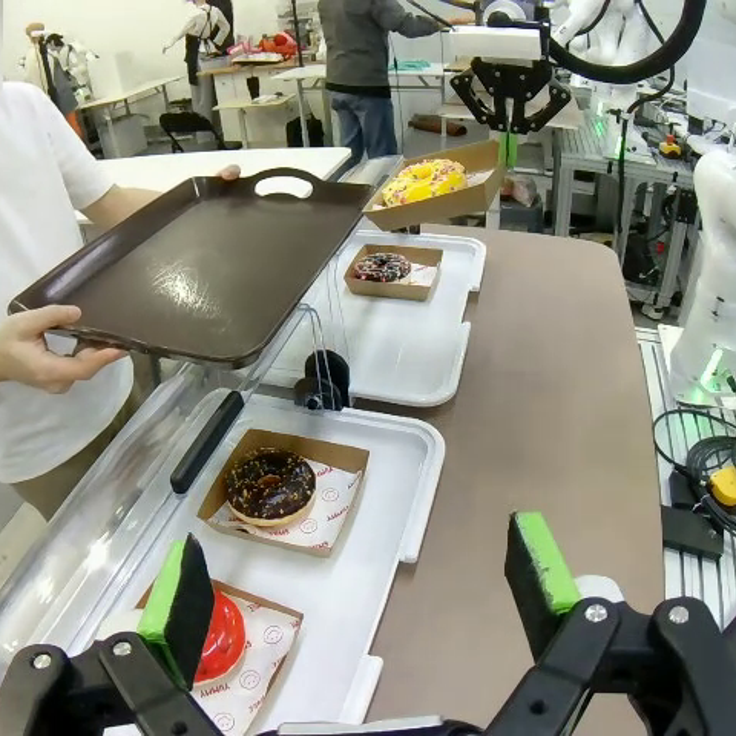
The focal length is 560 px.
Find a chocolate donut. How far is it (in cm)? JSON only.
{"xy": [272, 483], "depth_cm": 55.5}
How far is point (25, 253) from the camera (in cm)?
61.2
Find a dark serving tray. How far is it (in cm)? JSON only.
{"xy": [204, 249], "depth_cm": 61.8}
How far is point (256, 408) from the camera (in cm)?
67.2
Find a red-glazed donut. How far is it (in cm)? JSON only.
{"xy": [224, 644], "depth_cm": 41.8}
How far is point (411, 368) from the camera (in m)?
0.715
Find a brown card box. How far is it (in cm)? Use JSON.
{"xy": [341, 456], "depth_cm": 59.0}
